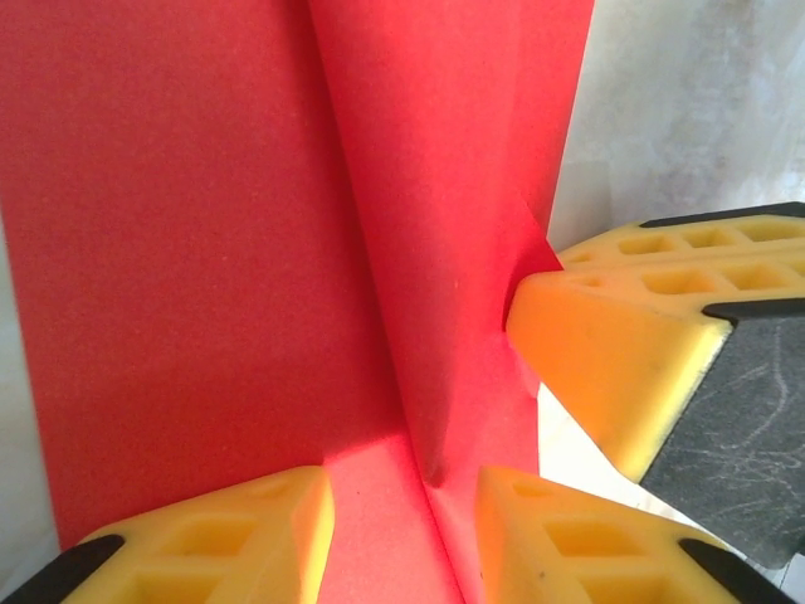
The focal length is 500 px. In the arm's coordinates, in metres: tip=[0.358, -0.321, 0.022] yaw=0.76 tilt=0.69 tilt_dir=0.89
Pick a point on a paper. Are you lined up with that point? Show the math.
Paper: pixel (189, 252)
Spot straight below the gripper: (374, 466)
Gap right in the picture ≈ -0.028 m
Gap up in the picture ≈ 0.047 m
Picture right, in the arm's axes = (cos(yaw), sin(yaw)) = (cos(0.76), sin(0.76)) = (0.725, 0.689)
Picture up, in the arm's axes = (-sin(yaw), cos(yaw)) = (-0.689, 0.725)
Move = gap right * picture right + gap up * picture up = -0.028 * (0.725, 0.689) + 0.047 * (-0.689, 0.725) = (-0.053, 0.015) m
New position = tip + move = (0.358, -0.321) + (-0.053, 0.015) = (0.305, -0.306) m
Length of the move = sqrt((-0.053)^2 + 0.015^2) = 0.055 m
Lined up (within 0.02 m)? 0.055 >= 0.02, so no
